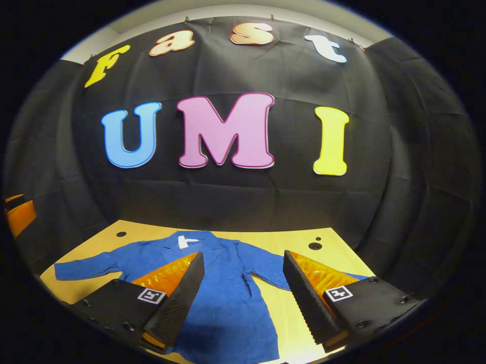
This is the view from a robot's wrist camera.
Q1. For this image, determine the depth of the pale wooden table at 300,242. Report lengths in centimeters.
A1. 59.1

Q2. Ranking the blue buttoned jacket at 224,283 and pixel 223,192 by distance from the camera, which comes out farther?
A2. pixel 223,192

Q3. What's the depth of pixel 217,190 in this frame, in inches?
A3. 25.1

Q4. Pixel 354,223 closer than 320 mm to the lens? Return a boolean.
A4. false

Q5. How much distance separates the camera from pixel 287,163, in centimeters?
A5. 61.6

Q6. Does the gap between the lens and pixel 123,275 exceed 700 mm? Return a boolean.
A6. false

